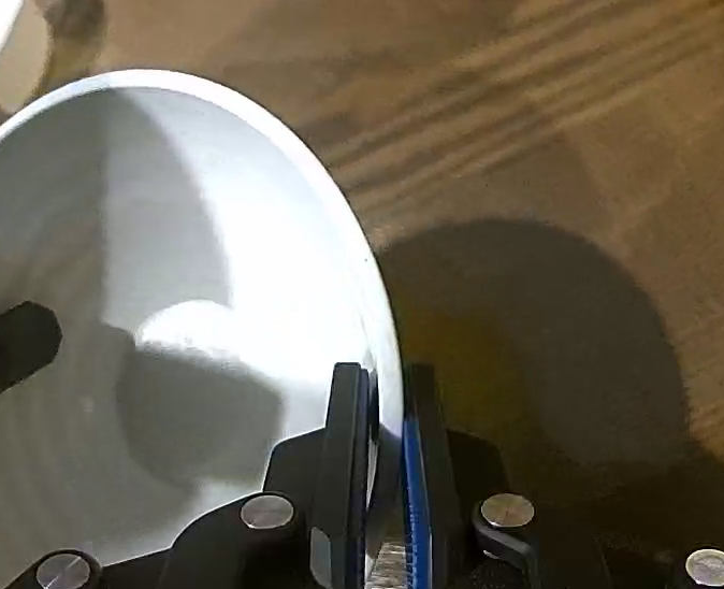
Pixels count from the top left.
Which has the lower depth value, point (x=222, y=577) or point (x=580, y=129)?
Options: point (x=580, y=129) | point (x=222, y=577)
point (x=222, y=577)
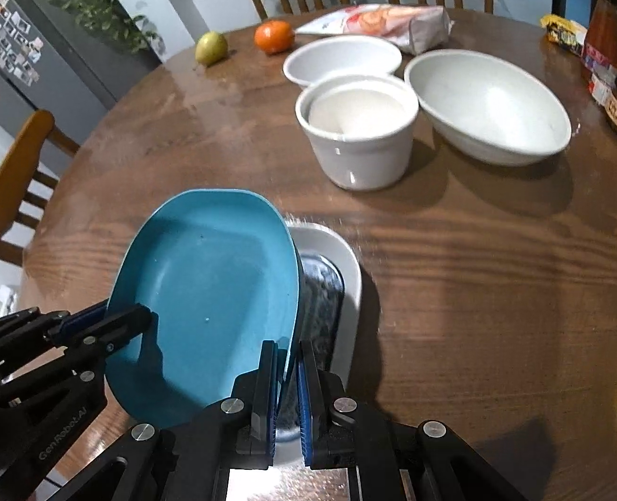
Which has the lower depth value, point (x=351, y=44) or point (x=430, y=313)?
Options: point (x=430, y=313) | point (x=351, y=44)
point (x=430, y=313)
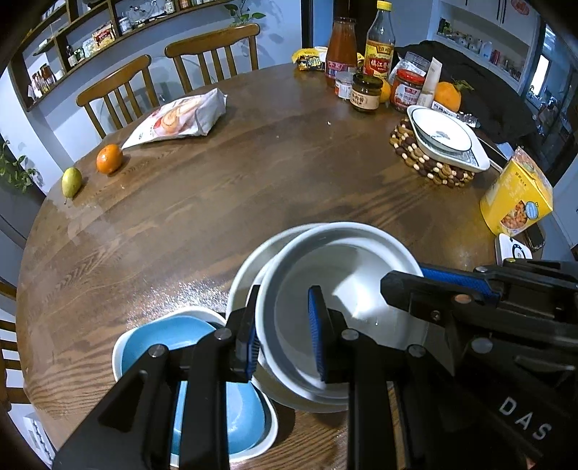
Which has the lower depth value, point (x=394, y=271) or point (x=363, y=163)?
Options: point (x=394, y=271) | point (x=363, y=163)
point (x=394, y=271)
